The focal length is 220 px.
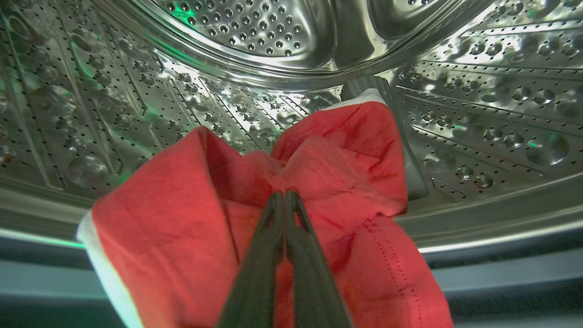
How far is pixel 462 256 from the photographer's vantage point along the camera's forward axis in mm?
115

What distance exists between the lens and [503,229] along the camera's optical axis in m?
0.110

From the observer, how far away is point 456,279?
112 mm

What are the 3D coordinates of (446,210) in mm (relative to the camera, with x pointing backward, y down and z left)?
(-139, 32, -99)

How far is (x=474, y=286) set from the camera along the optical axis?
0.106m

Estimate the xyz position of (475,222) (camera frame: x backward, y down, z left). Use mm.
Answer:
(-122, 36, -104)

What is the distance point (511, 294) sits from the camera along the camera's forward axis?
9.6 cm

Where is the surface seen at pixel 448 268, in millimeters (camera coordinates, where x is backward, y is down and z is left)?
(-116, 58, -85)

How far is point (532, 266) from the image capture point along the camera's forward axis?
9.6 centimetres

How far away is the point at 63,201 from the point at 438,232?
19.9cm

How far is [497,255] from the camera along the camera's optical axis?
0.106 m

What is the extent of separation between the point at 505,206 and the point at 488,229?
0.72 inches

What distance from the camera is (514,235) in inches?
4.15

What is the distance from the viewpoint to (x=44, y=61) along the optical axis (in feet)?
0.485
